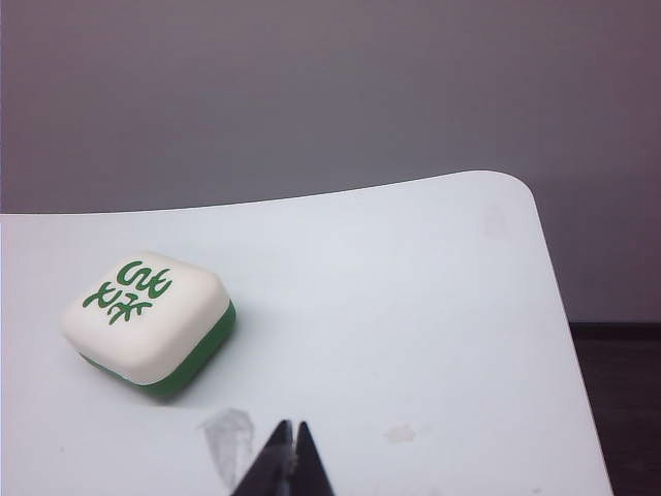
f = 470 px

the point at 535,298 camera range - 13.2 in
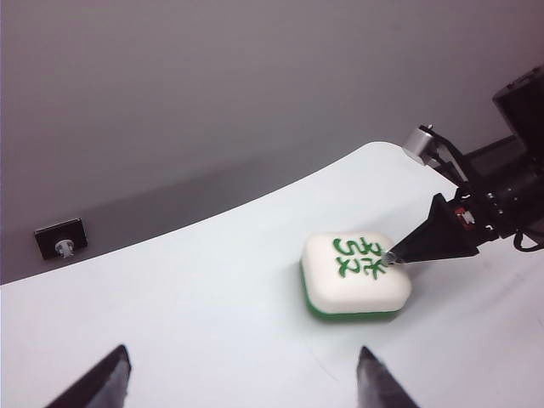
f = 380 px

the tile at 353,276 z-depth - 14.6 in
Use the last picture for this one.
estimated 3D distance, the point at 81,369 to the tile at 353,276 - 10.0 in
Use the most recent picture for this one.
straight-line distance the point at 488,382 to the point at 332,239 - 8.0 in
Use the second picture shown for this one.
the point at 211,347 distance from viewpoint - 14.2 in
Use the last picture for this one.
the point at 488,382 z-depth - 14.9 in
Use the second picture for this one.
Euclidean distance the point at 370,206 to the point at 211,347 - 11.7 in
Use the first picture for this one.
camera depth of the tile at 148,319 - 12.0 in
